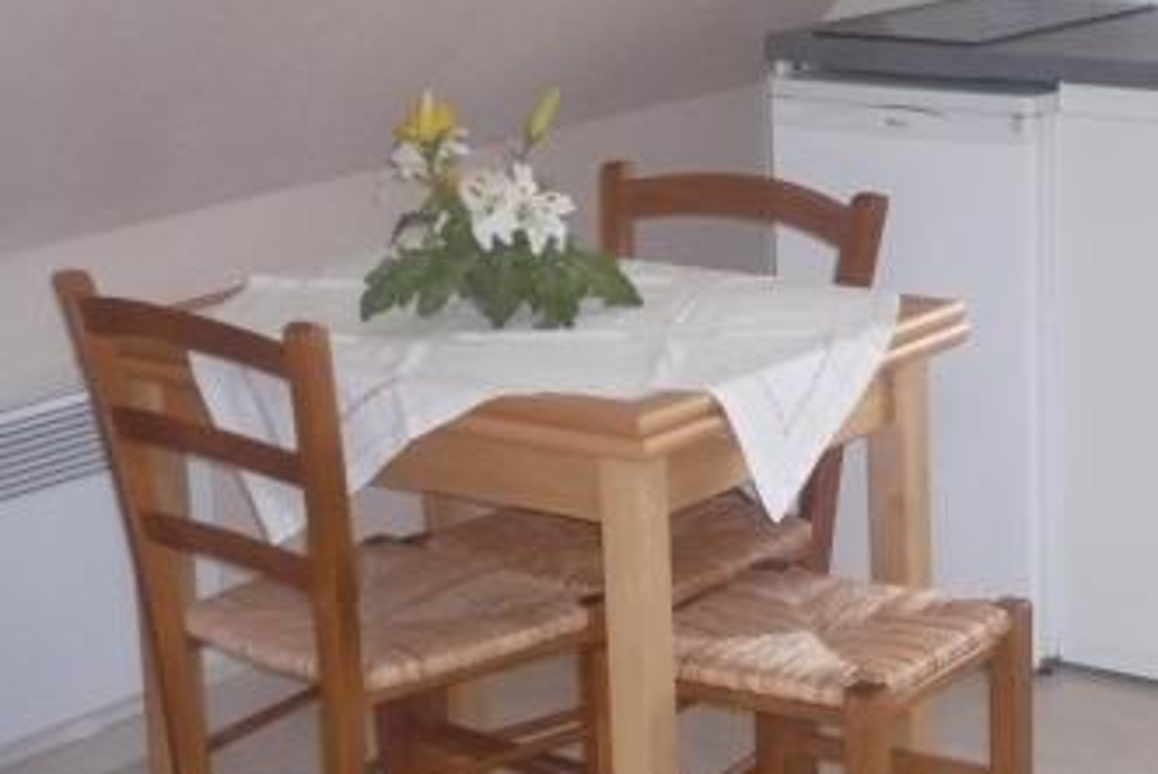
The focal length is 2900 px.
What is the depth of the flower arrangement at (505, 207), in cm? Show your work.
Edge pixels: (359, 296), (639, 296)
Actual span ≈ 31.4 cm
Span in the image = 639 − 359 = 280 px
Depth = focal length × actual span ÷ span in the image = 2900 × 31.4 ÷ 280 = 325.2 cm
